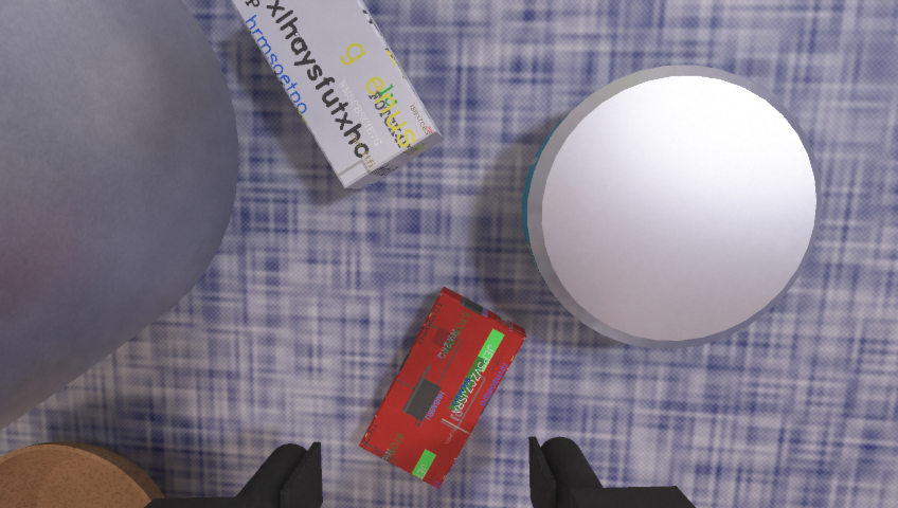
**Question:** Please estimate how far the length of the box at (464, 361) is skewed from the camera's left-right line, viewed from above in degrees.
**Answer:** ~62°.

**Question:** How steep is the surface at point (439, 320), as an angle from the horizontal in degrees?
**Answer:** ~0°.

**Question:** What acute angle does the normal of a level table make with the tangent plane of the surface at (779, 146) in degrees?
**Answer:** ~90°.

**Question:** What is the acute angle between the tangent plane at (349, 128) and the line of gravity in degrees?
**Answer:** ~90°.

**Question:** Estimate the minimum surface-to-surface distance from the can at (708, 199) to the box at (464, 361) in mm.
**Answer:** ~19 mm.

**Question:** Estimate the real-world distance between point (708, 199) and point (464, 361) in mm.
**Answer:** ~96 mm.

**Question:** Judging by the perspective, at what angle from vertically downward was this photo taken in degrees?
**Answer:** ~9°.

